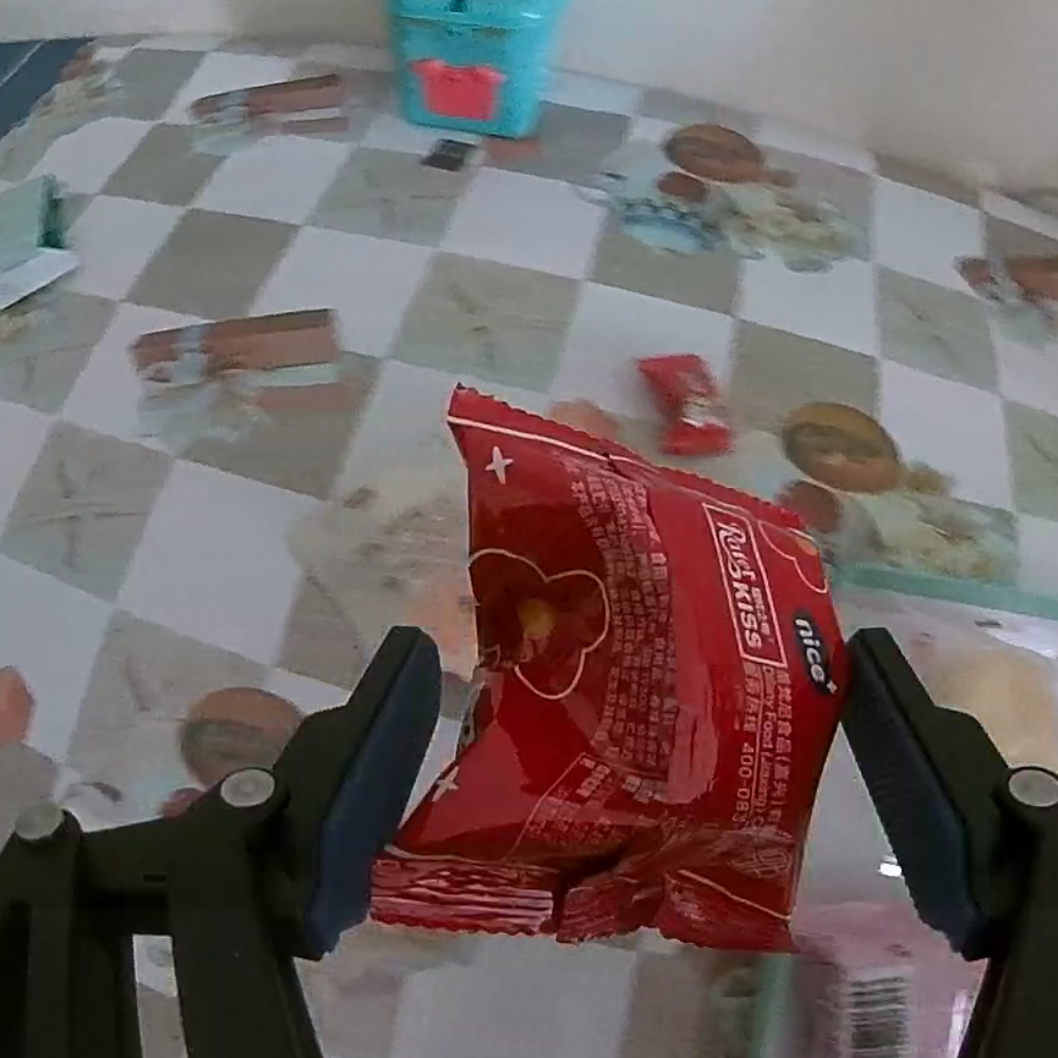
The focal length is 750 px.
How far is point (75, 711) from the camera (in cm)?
19.2
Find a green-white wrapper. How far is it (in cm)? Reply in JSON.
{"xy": [12, 239], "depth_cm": 24.7}
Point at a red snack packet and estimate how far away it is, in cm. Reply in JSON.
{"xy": [636, 685], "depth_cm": 9.2}
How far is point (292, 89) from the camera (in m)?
0.352
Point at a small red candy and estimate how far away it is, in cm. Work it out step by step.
Location: (686, 404)
Endpoints: (670, 354), (700, 457)
Apparent size = √((700 - 670)² + (457 - 354)²) = 107 px
Real size ≈ 4.1 cm
Distance from the camera = focal length · real size / apparent size = 750 · 4.1 / 107 = 28.7 cm
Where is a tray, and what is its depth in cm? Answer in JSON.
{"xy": [992, 592], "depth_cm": 24.1}
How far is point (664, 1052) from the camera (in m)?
0.175
